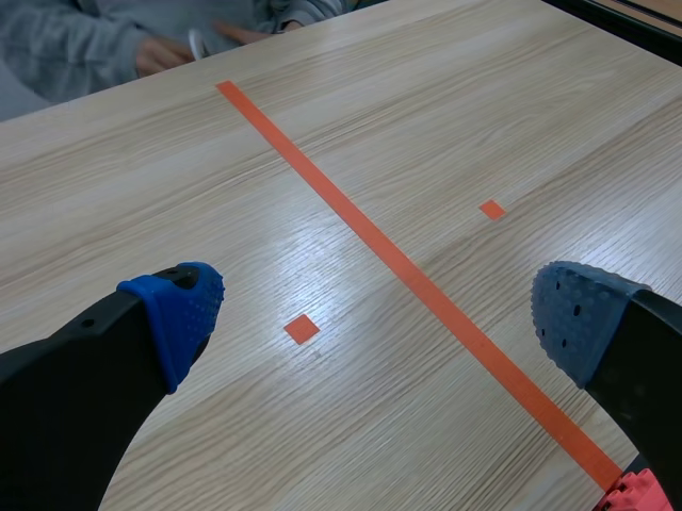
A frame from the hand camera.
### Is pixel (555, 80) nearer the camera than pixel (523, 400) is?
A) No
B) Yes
A

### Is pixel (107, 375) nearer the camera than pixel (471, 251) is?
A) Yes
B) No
A

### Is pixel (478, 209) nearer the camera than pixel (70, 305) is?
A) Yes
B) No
B

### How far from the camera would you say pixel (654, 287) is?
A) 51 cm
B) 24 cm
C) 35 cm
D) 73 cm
C

